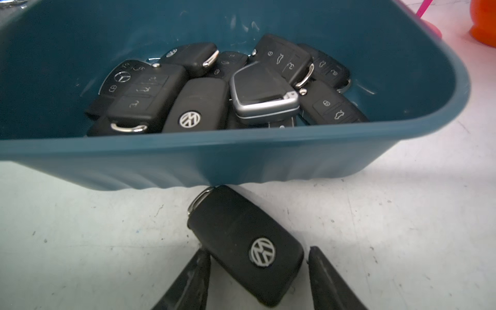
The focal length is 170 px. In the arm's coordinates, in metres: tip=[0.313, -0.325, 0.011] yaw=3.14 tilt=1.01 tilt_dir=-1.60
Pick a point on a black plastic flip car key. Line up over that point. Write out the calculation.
Black plastic flip car key: pixel (195, 56)
Going straight down, the gripper lands at: (252, 252)
Offset right in the image ≈ -0.044 m
Offset up in the image ≈ 0.125 m
Image right, in the arm's axes = (cos(yaw), sin(yaw)) = (cos(3.14), sin(3.14)) = (-1.000, 0.002)
Image up, in the arm's axes = (-sin(yaw), cos(yaw)) = (-0.002, -1.000)
Move = offset right × image right + offset up × image up = -0.044 × (-1.000, 0.002) + 0.125 × (-0.002, -1.000) = (0.044, -0.125) m
Goal = tip + move = (0.313, -0.325) + (0.044, -0.125) = (0.357, -0.450) m
Distance to move = √(0.044² + (-0.125)²) = 0.133 m
Lined up to begin with (within 0.02 m)? 0.133 ≥ 0.02, so no
